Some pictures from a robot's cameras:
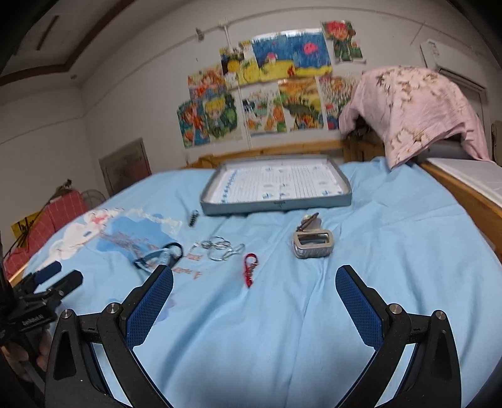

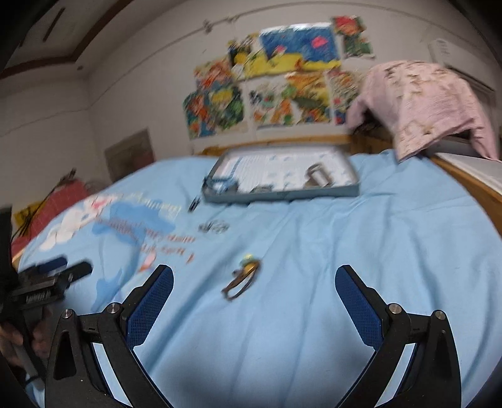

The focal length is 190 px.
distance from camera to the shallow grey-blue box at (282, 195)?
384 mm

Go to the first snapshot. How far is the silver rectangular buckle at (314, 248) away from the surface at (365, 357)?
172 mm

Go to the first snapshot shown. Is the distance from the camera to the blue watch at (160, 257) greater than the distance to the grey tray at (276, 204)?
no

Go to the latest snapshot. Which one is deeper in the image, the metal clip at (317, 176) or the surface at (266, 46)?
the surface at (266, 46)

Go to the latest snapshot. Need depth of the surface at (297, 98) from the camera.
1073 mm

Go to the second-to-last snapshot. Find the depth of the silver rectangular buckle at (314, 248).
266 mm

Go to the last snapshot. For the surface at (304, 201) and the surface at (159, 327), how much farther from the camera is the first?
239 mm

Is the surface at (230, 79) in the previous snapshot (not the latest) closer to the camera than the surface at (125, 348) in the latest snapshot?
no

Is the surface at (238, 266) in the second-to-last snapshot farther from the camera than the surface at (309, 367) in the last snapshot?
yes

